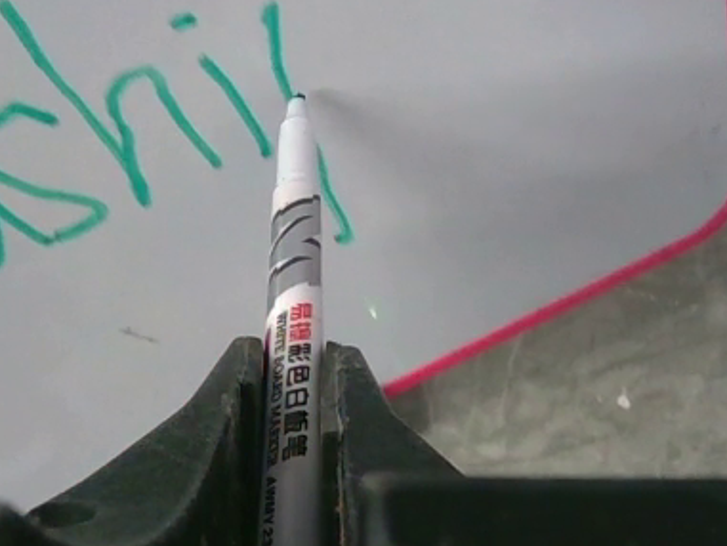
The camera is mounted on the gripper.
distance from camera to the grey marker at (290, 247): 6.0 inches
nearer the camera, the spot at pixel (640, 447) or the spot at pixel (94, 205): the spot at pixel (94, 205)
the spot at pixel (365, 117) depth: 7.5 inches
